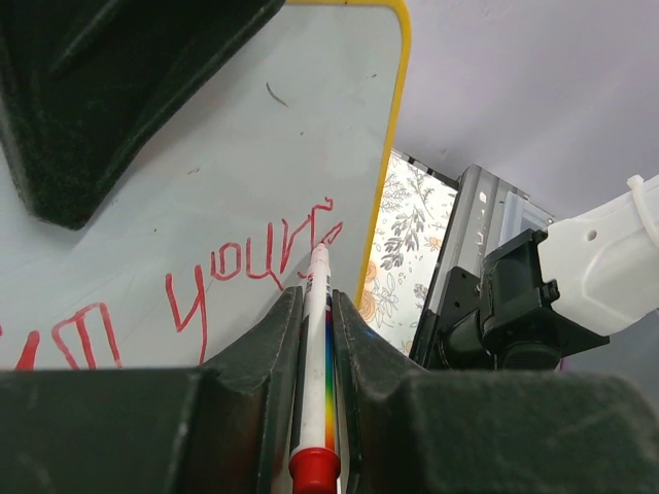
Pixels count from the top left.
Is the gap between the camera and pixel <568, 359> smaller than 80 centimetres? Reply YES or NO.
YES
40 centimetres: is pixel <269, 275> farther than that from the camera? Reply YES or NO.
NO
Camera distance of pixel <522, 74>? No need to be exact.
approx. 46 centimetres
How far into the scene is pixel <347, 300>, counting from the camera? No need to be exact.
approx. 13 centimetres
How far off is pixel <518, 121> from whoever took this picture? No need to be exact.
approx. 50 centimetres
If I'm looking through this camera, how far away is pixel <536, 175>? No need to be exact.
approx. 54 centimetres
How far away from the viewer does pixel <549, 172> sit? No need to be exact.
approx. 53 centimetres
